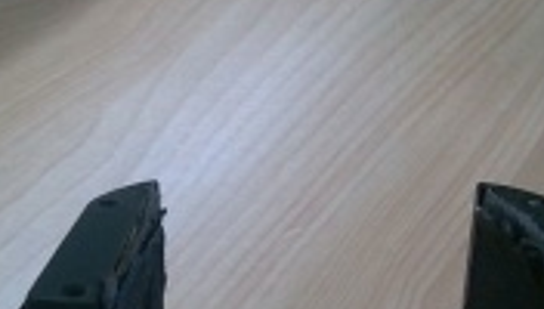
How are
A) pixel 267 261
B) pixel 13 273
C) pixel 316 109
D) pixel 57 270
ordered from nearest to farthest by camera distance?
1. pixel 57 270
2. pixel 13 273
3. pixel 267 261
4. pixel 316 109

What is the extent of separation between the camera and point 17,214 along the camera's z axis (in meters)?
0.20

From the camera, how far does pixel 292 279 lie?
0.21 m

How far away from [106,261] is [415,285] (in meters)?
0.16

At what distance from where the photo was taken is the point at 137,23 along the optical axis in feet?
0.80

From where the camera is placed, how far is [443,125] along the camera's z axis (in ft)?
0.84

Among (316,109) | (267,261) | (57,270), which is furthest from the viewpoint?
(316,109)

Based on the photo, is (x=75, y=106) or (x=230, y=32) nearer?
(x=75, y=106)

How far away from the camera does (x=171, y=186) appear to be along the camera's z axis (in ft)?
0.72

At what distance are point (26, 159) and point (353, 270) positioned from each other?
11.1 centimetres

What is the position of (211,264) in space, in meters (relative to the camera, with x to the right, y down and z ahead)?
(-0.019, 0.035, 0.209)

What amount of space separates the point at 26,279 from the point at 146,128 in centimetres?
6.4

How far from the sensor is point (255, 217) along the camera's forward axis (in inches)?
8.67

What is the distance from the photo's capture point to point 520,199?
9.9cm

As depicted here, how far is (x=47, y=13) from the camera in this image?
236 mm

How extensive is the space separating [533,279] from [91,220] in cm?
6.0

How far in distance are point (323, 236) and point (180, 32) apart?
0.294ft

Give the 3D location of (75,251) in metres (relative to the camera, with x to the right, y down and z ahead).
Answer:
(-0.025, 0.012, 0.083)

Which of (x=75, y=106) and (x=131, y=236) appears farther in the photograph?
(x=75, y=106)

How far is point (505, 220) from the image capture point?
0.314ft

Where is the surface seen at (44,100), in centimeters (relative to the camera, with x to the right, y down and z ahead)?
(-7.5, -1.7, 22.1)

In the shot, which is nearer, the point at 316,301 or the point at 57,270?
the point at 57,270

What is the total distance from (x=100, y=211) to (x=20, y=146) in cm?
13.0
